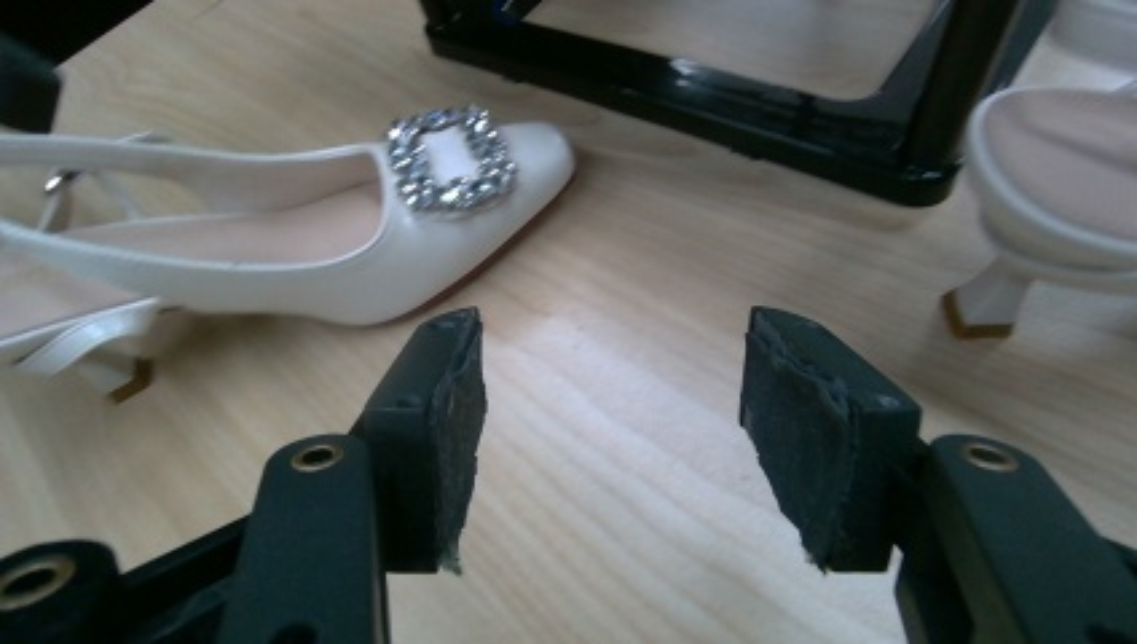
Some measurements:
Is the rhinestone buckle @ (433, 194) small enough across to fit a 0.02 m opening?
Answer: No
